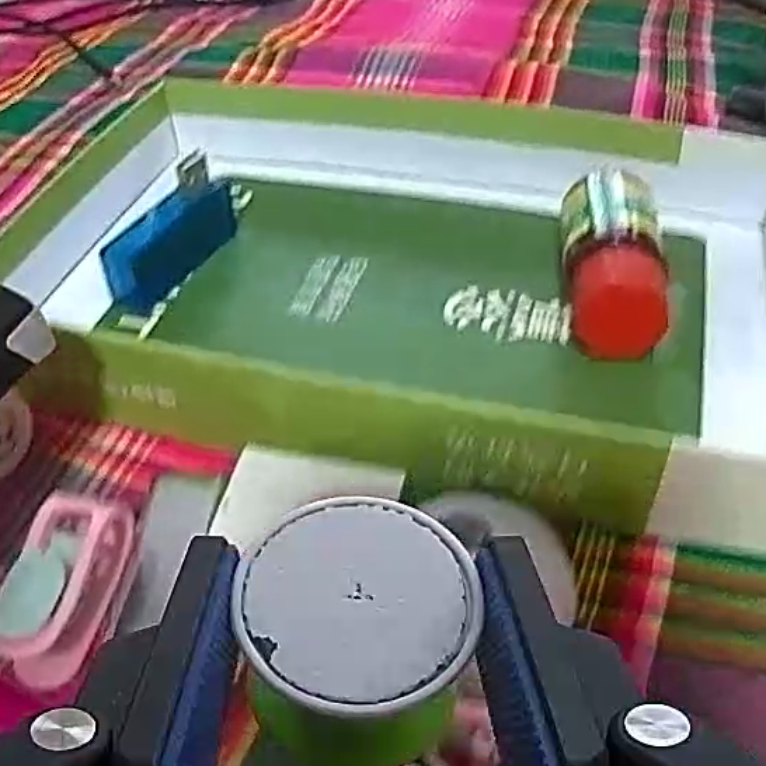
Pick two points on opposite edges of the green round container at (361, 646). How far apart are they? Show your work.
True size ≈ 3.1 cm
Opposite edges: (245, 661), (483, 606)
Size in pixels = √((483 − 245)² + (661 − 606)²) = 244 px
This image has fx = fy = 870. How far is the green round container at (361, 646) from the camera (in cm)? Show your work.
Distance = focal length × true size / size in pixels = 870 × 3.1 / 244 = 11.1 cm
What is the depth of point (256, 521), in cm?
18.7
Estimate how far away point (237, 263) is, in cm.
28.9
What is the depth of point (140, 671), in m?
0.089
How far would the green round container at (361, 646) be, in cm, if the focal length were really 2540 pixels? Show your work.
Distance = focal length × true size / size in pixels = 2540 × 3.1 / 244 = 32.3 cm
